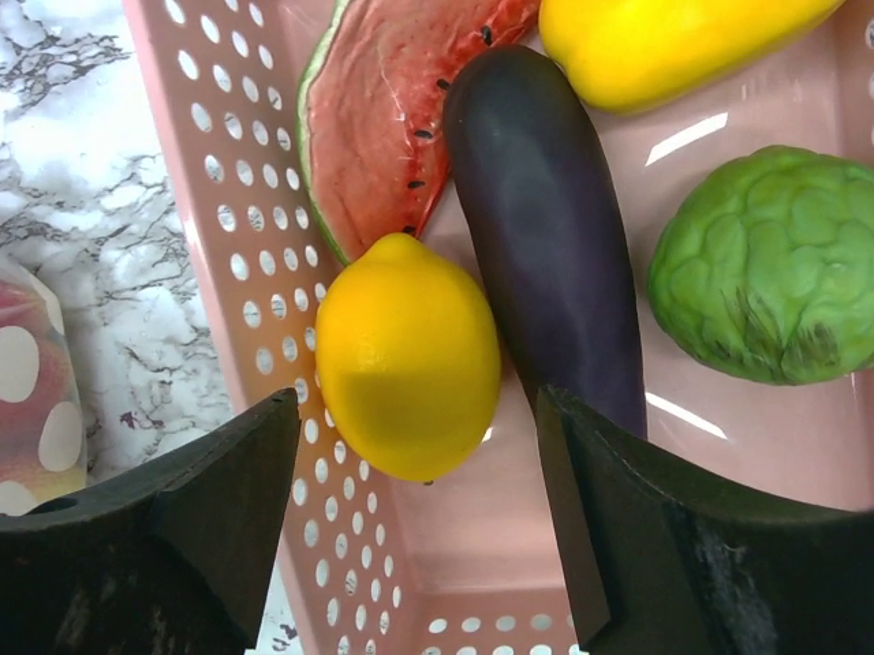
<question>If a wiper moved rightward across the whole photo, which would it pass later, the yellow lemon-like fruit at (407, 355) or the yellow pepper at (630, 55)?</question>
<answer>the yellow pepper</answer>
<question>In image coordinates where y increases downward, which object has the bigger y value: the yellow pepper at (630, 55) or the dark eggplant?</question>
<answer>the dark eggplant</answer>
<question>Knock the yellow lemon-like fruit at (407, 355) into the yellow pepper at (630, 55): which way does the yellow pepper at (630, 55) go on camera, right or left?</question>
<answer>right</answer>
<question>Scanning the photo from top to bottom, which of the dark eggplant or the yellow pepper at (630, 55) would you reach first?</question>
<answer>the yellow pepper</answer>
